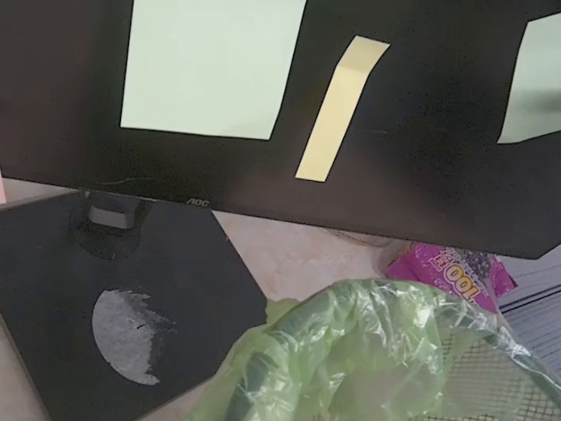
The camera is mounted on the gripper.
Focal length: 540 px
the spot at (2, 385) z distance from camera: 36.8 cm
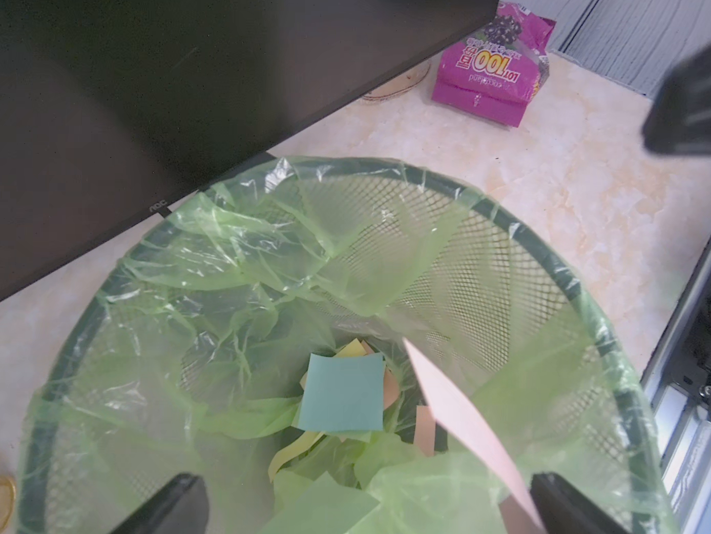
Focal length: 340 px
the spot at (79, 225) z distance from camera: 22.9 cm
